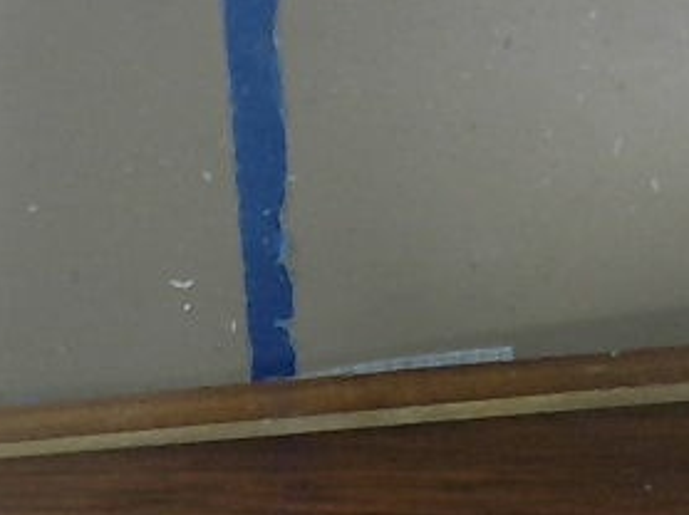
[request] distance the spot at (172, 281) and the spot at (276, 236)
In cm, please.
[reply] Around 2.3 cm.
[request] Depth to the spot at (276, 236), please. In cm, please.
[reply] About 23.3 cm from the camera.
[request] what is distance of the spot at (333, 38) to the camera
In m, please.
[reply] Estimated at 0.213 m.
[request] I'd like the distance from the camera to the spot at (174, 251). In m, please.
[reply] Estimated at 0.233 m.
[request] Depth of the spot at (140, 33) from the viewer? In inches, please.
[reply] I'd say 8.2 in.
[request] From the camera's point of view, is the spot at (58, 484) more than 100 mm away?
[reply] Yes.
